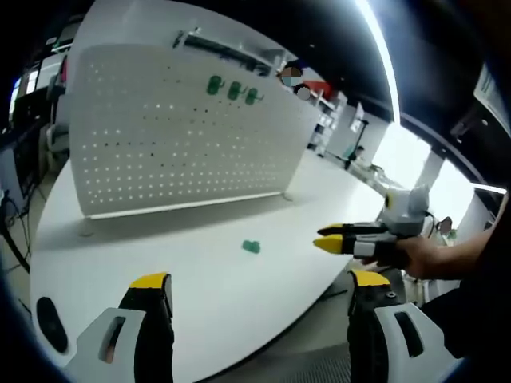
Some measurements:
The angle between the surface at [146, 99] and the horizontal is 90°.
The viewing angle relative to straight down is 63°.
